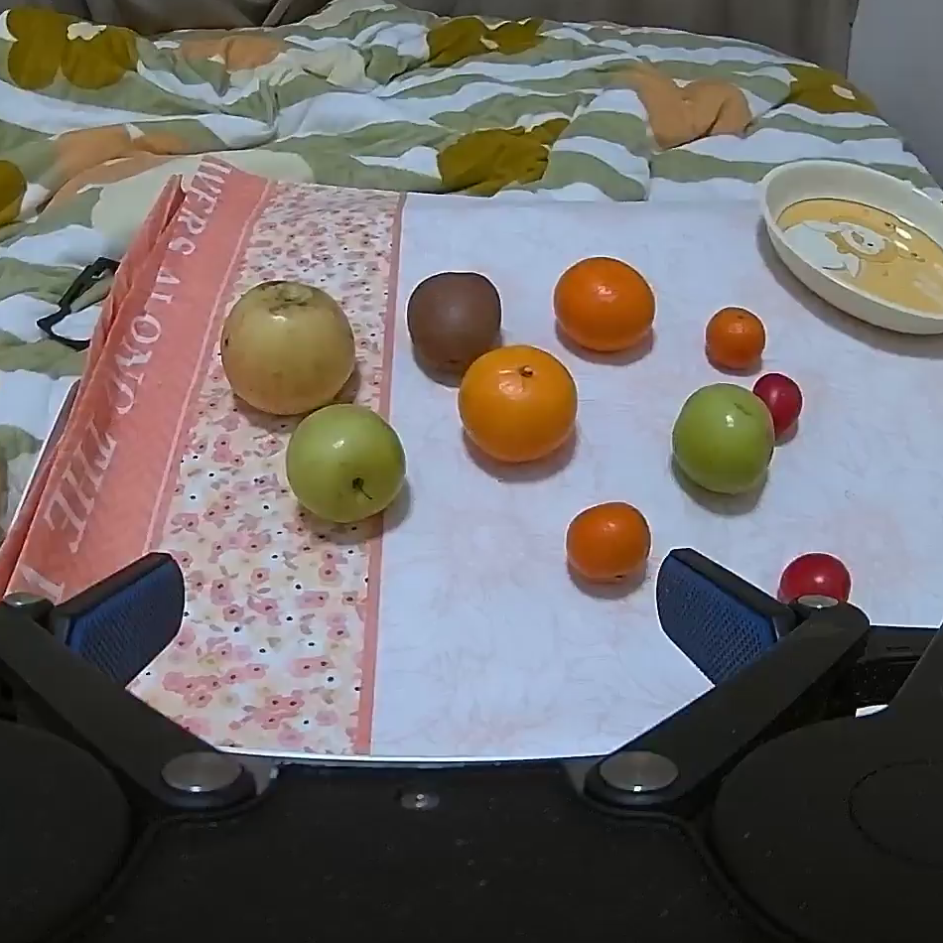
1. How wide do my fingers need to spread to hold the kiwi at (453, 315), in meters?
Looks like 0.051 m.
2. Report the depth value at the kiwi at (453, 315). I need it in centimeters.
Depth: 40.0 cm.
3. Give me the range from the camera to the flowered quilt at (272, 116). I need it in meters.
Close to 1.046 m.
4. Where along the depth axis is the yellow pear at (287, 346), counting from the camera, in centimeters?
The camera is 36.6 cm from the yellow pear at (287, 346).
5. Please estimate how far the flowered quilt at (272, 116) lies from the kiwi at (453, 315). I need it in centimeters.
Just about 78.1 cm.
